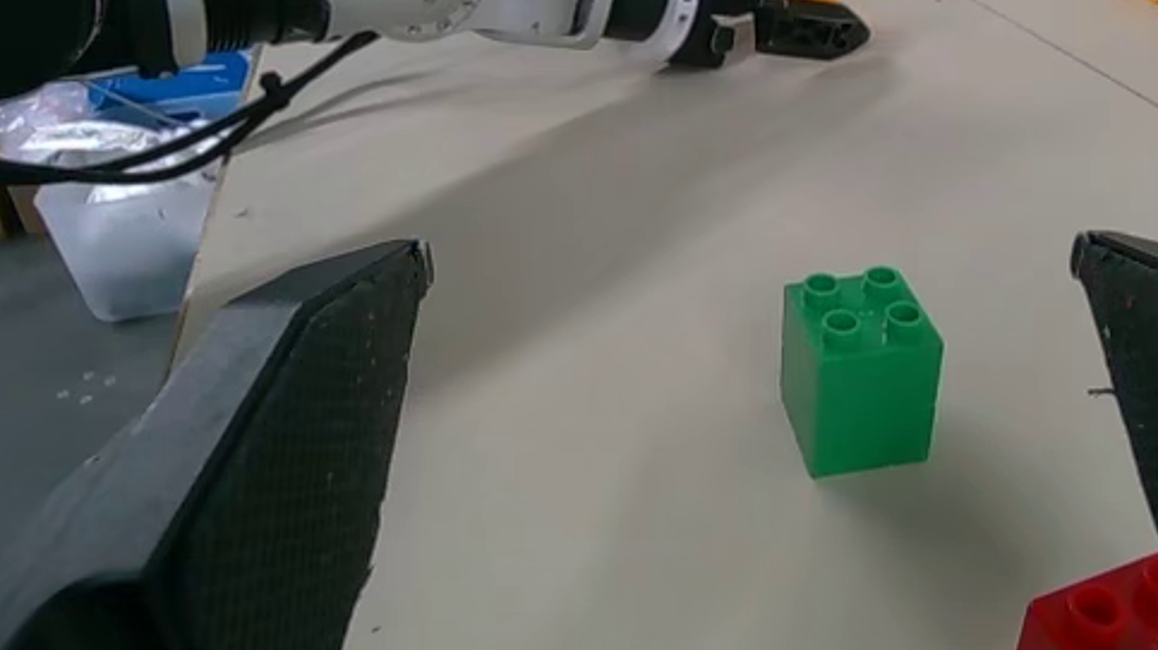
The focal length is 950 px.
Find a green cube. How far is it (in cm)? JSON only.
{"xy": [857, 368], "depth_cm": 22.2}
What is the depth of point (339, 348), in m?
0.08
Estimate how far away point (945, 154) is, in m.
0.39
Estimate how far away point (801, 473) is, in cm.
23.6
